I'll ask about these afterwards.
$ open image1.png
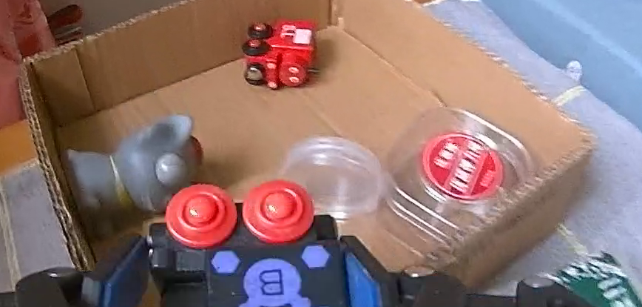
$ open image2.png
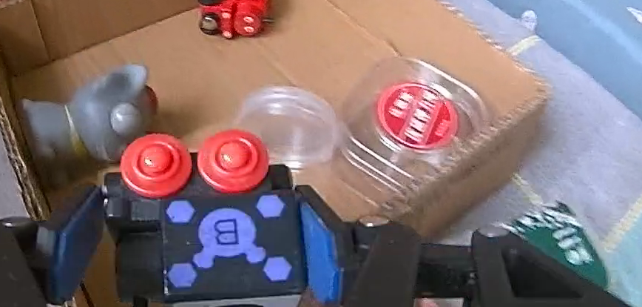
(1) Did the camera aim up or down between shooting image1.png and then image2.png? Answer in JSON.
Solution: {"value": "down"}
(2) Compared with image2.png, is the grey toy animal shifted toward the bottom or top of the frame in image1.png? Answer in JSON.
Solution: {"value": "bottom"}
